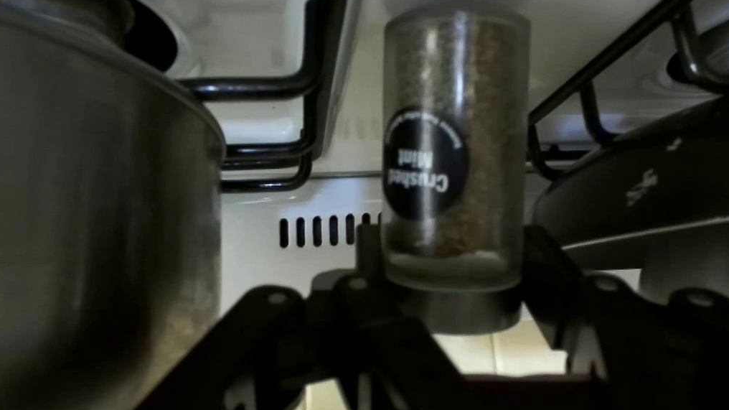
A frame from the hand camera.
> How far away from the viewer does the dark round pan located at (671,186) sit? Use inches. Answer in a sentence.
From where the picture was taken, the dark round pan located at (671,186) is about 6.2 inches away.
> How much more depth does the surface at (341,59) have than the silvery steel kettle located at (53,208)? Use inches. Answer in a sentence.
From the viewpoint, the surface at (341,59) is farther than the silvery steel kettle located at (53,208) by approximately 3.5 inches.
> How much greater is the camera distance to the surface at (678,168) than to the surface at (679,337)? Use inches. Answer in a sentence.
The range offset of the surface at (678,168) beyond the surface at (679,337) is 1.7 inches.
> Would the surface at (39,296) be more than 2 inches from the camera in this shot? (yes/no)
Yes.
